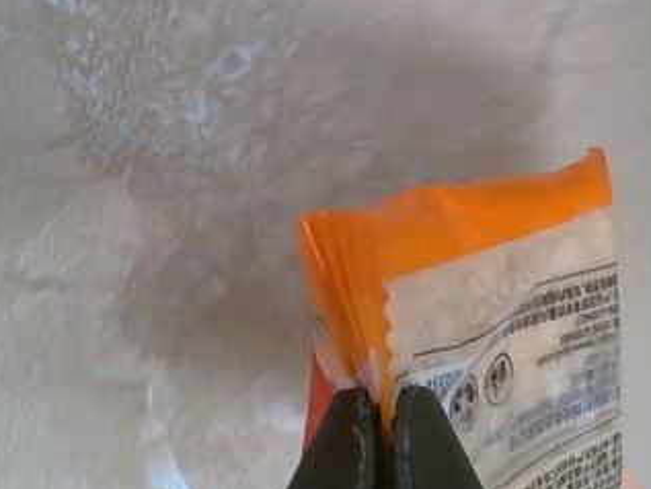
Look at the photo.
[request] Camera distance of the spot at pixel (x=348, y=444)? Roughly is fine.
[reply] 8 cm
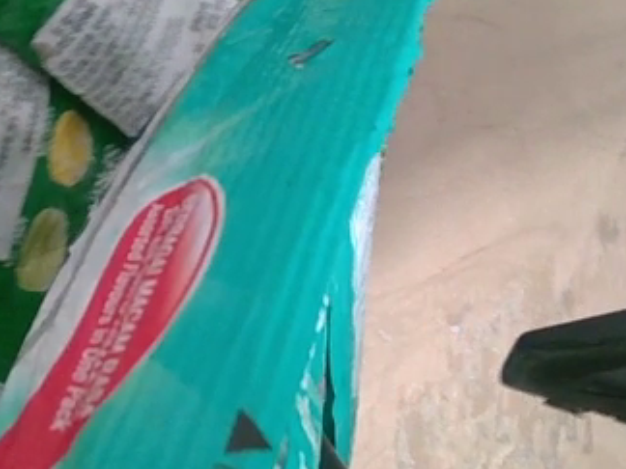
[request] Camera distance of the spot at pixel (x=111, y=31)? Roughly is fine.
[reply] 15 cm
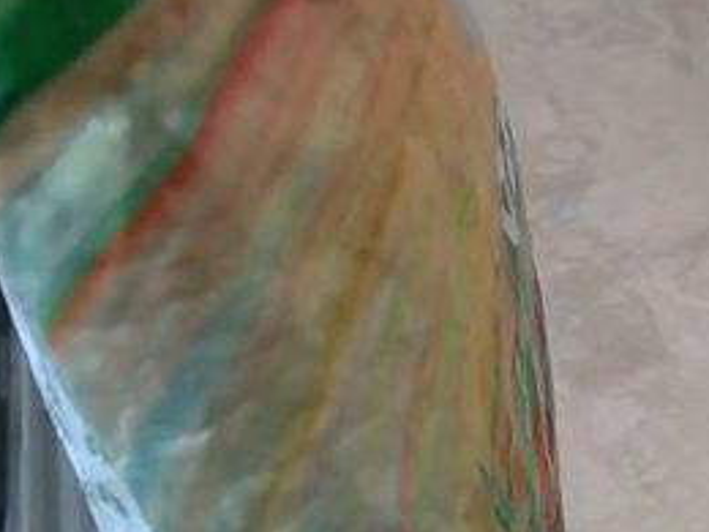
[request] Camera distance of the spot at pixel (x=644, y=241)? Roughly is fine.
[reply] 42 cm
